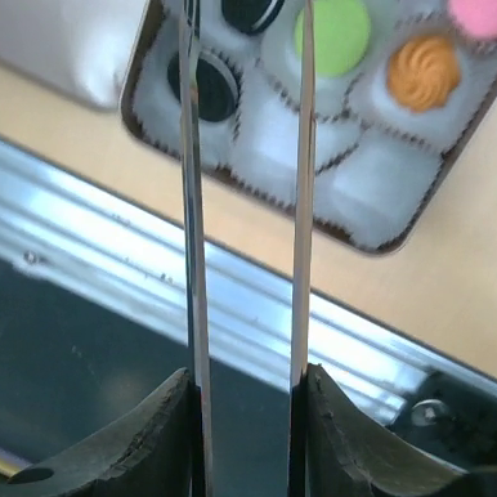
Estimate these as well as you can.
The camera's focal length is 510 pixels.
### With left and right reversed by mistake, which of the green cookie at 341,19 or the black cookie at 250,18 would be picked as 'the one on the left'? Return JSON.
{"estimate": "the green cookie"}

### Slicing the image top to bottom at a point between the green cookie at 341,19 and the black cookie at 250,18, would the black cookie at 250,18 be in the left or right half? Return JSON.
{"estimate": "left"}

